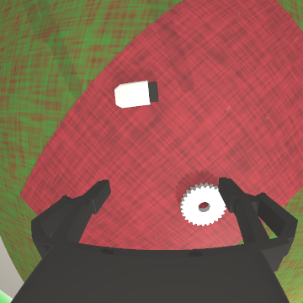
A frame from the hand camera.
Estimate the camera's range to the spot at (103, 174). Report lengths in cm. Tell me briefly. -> I'd estimate 20.0 cm.
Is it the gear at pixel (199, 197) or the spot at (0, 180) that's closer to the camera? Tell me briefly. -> Looks like the gear at pixel (199, 197).
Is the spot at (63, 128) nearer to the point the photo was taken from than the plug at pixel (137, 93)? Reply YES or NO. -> NO
